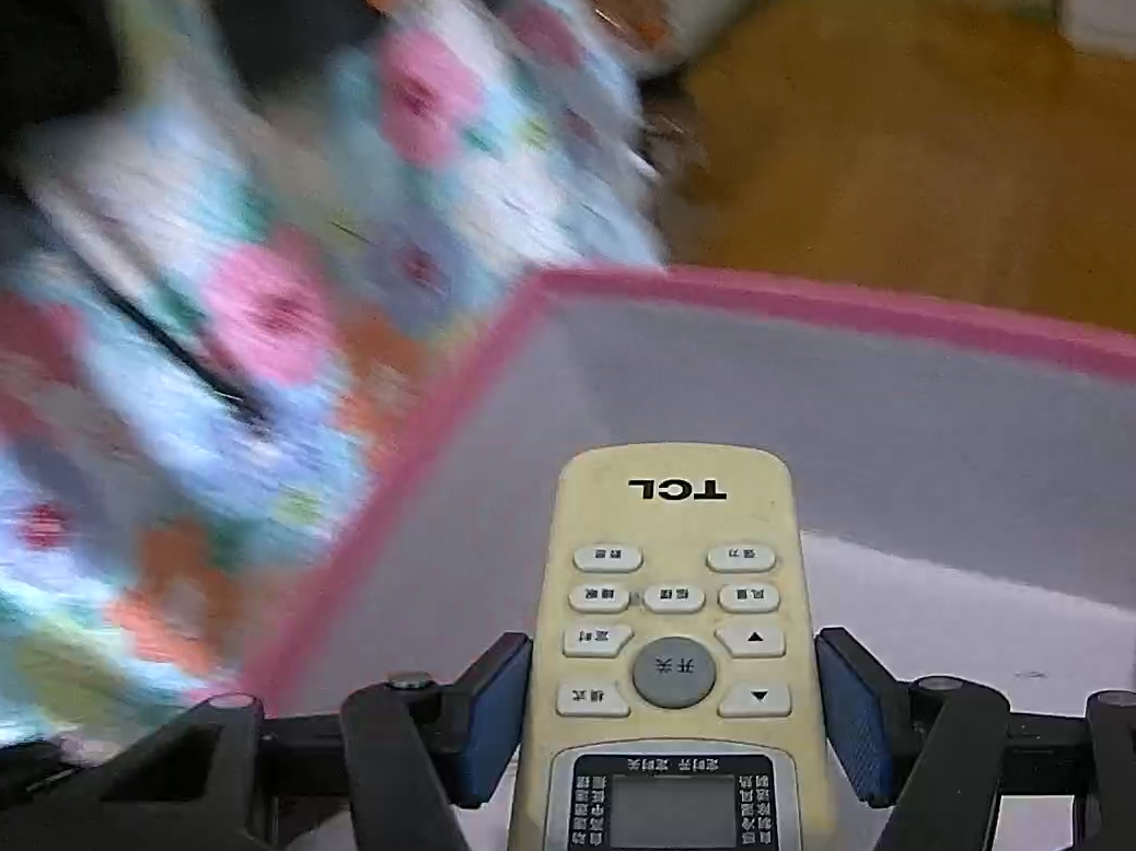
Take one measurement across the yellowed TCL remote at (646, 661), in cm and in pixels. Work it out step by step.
Physical size ~ 4.4 cm
Edge pixels: (533, 661), (814, 661)
Size in the image = 814 - 533 = 281 px
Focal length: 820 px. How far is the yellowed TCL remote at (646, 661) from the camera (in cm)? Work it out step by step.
Depth = focal length * physical size / size in the image = 820 * 4.4 / 281 = 12.8 cm
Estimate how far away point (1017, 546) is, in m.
0.235
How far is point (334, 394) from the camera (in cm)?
77.8
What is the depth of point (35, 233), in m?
0.516
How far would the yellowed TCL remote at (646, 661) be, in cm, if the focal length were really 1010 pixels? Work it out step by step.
Depth = focal length * physical size / size in the image = 1010 * 4.4 / 281 = 15.8 cm
